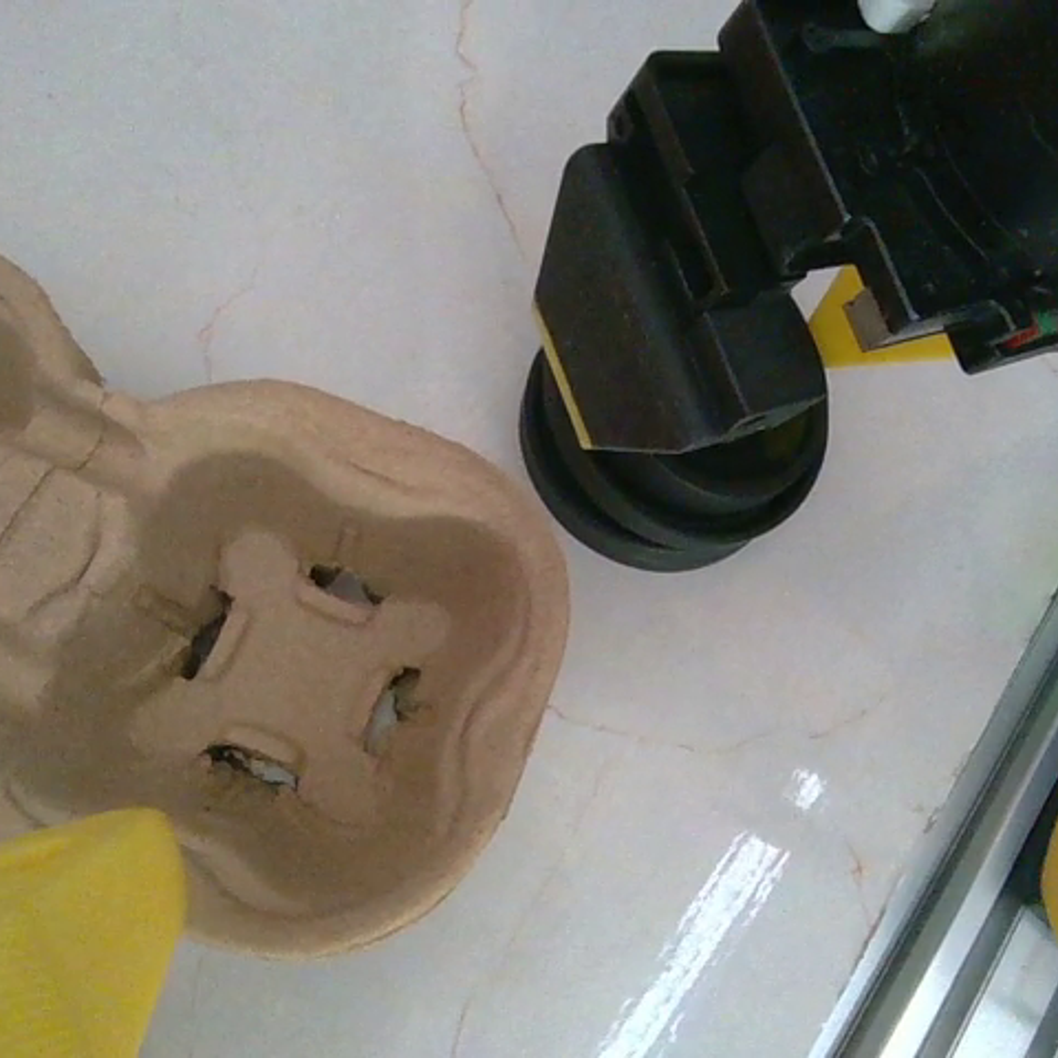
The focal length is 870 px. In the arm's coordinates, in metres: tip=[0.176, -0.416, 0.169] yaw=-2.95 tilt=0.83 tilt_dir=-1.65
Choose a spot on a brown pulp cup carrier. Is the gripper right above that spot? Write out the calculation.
Brown pulp cup carrier: pixel (223, 640)
Where the gripper would land: (499, 846)
Offset right in the picture ≈ -0.060 m
Offset up in the picture ≈ 0.046 m
Picture right, in the arm's axes = (cos(yaw), sin(yaw)) = (cos(-2.95), sin(-2.95)) = (-0.982, -0.190)
Picture up, in the arm's axes = (-sin(yaw), cos(yaw)) = (0.190, -0.982)
Move = offset right * picture right + offset up * picture up = -0.060 * (-0.982, -0.190) + 0.046 * (0.190, -0.982) = (0.068, -0.034) m
Goal = tip + move = (0.176, -0.416) + (0.068, -0.034) = (0.244, -0.450) m
Length of the move = sqrt(0.068^2 + (-0.034)^2) = 0.076 m
Lined up (within 0.02 m)? 0.076 >= 0.02, so no
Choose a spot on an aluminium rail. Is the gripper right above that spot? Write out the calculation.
Aluminium rail: pixel (1039, 728)
Where the gripper would land: (499, 846)
Offset right in the picture ≈ 0.190 m
Offset up in the picture ≈ 0.033 m
Picture right, in the arm's axes = (cos(yaw), sin(yaw)) = (cos(-2.95), sin(-2.95)) = (-0.982, -0.190)
Picture up, in the arm's axes = (-sin(yaw), cos(yaw)) = (0.190, -0.982)
Move = offset right * picture right + offset up * picture up = 0.190 * (-0.982, -0.190) + 0.033 * (0.190, -0.982) = (-0.180, -0.069) m
Goal = tip + move = (0.176, -0.416) + (-0.180, -0.069) = (-0.004, -0.485) m
Length of the move = sqrt((-0.180)^2 + (-0.069)^2) = 0.193 m
Lined up (within 0.02 m)? 0.193 >= 0.02, so no
